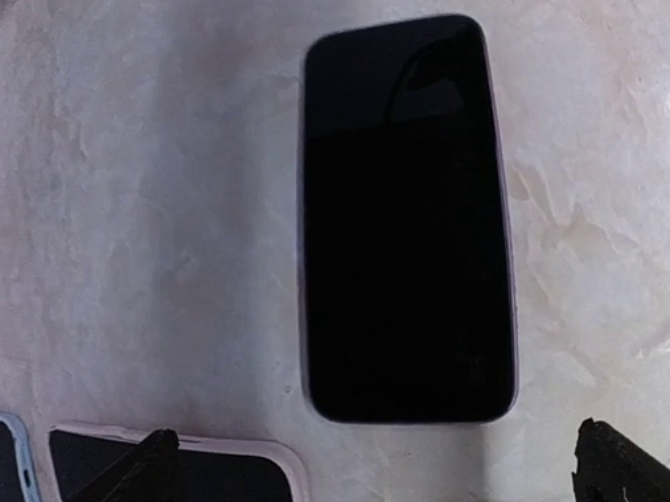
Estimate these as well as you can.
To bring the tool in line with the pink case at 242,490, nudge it left.
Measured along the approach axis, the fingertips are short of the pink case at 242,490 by 3.1 cm.
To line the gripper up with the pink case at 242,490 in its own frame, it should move 5.0 cm left and 7.0 cm down.
